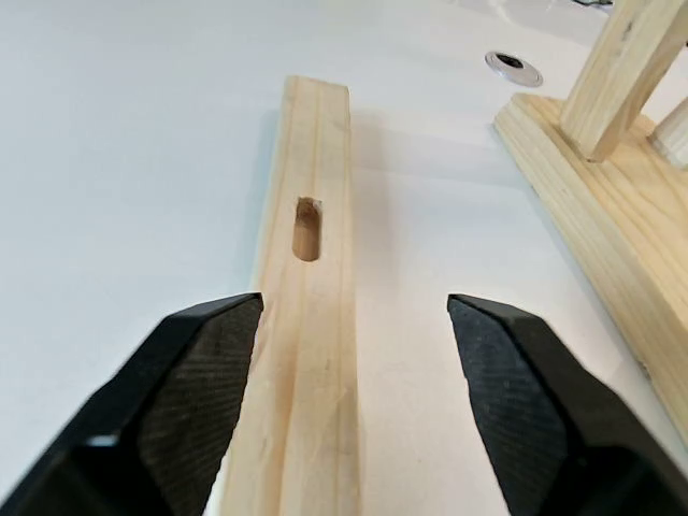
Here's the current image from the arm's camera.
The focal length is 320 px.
The camera sees the surface at (631,325) at a depth of 17 centimeters.
The camera sees the surface at (585,214) at a depth of 19 centimeters.
The camera sees the surface at (615,247) at a depth of 18 centimeters.
